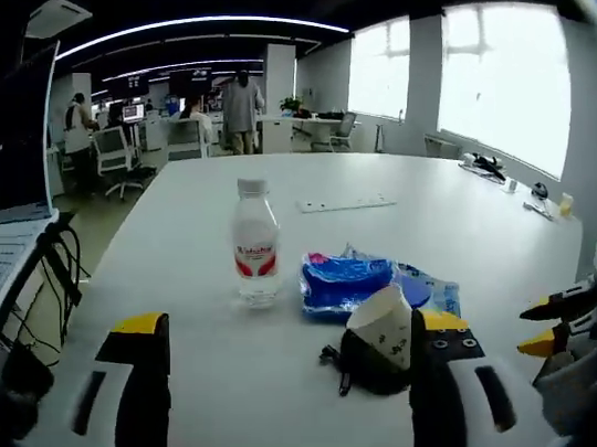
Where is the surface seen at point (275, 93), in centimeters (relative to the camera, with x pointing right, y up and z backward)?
(-55.8, 331.1, -526.0)

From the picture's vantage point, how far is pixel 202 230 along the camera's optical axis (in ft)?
1.495

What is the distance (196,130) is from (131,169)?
0.990m

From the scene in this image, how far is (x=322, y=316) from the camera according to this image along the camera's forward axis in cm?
29.2

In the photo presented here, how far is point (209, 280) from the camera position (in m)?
0.334

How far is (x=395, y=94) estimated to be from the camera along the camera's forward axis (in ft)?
10.238

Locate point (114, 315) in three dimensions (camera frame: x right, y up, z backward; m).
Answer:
(-0.263, -0.138, -0.239)

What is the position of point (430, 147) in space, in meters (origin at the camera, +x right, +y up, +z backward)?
(1.463, 0.817, -2.171)

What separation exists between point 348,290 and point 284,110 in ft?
12.096

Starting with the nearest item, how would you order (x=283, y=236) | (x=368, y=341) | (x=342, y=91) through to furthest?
(x=368, y=341), (x=283, y=236), (x=342, y=91)

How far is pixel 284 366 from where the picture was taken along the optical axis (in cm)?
22.4

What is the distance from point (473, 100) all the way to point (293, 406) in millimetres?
3082

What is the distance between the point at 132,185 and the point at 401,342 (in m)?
3.303

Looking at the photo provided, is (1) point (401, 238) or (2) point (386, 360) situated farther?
(1) point (401, 238)

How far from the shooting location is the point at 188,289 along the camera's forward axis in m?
0.312

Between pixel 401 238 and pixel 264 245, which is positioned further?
pixel 401 238

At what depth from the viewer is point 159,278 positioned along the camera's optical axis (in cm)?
32.1

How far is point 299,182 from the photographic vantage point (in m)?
0.725

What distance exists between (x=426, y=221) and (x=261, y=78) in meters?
6.421

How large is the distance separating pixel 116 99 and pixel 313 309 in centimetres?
365.4

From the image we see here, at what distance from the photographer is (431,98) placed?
7.923ft

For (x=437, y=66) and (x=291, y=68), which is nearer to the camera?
(x=437, y=66)

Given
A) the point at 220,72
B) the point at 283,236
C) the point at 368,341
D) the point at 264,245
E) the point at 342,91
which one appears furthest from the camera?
the point at 220,72
